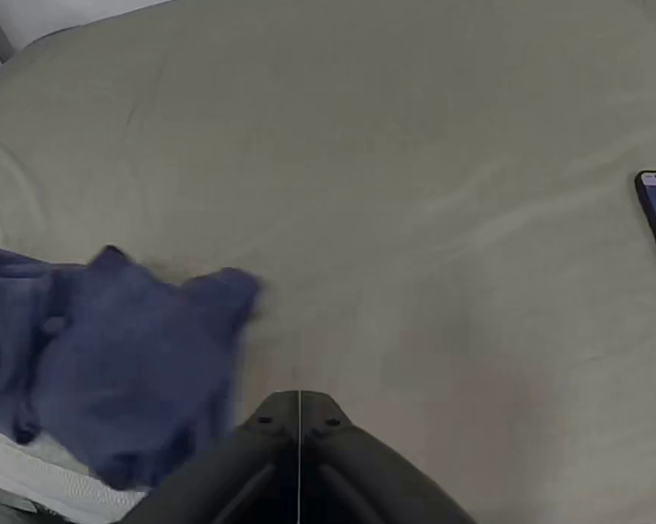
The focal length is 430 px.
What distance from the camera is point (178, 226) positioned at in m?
0.406

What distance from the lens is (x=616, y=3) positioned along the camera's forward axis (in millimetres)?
525

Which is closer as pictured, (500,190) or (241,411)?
(241,411)

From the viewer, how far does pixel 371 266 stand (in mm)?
342

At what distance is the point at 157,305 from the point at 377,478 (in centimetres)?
25.9

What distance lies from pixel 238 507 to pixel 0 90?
125.1cm

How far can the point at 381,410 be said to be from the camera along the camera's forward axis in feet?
0.906

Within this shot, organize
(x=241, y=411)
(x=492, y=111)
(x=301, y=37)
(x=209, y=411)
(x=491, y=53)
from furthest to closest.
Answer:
(x=301, y=37), (x=491, y=53), (x=492, y=111), (x=241, y=411), (x=209, y=411)

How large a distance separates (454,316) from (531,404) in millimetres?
85

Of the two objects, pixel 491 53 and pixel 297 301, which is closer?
pixel 297 301

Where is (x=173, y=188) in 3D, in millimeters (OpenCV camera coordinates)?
(-170, -79, 442)

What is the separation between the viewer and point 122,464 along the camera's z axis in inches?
9.15

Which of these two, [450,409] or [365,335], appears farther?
[365,335]

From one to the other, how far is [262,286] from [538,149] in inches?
11.65

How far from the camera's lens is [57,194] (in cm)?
48.1

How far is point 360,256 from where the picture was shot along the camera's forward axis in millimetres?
349

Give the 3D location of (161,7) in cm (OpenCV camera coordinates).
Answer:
(-44.6, -67.7, 93.9)

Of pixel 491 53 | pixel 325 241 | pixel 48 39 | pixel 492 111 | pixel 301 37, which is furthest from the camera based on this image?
pixel 48 39

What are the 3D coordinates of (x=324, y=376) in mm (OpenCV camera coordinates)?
(-2, 81, 296)

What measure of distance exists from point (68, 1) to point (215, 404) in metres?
1.466

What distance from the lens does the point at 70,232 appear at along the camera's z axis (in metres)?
0.432

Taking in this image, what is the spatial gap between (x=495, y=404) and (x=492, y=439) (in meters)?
0.025

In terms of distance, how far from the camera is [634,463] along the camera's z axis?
0.708 feet
